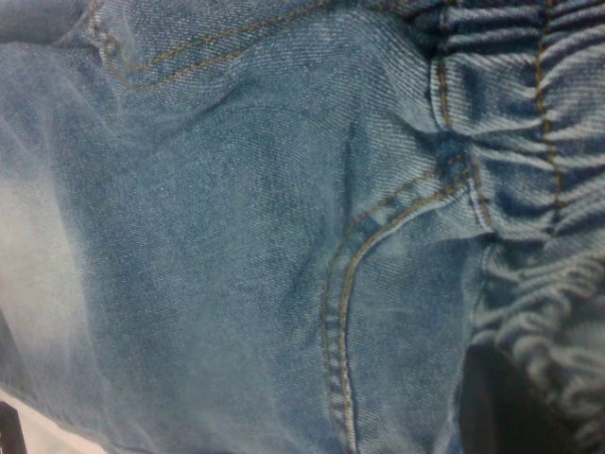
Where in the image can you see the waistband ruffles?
(529, 123)

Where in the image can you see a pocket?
[350,284]

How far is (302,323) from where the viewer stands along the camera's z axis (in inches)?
8.80

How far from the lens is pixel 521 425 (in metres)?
0.092

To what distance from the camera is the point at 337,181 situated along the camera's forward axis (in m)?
0.168

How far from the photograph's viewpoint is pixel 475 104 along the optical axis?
135 mm

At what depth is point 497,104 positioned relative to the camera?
0.133 metres

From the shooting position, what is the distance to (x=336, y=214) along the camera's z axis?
172mm

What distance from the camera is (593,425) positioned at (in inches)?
3.62

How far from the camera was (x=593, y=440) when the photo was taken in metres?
0.090
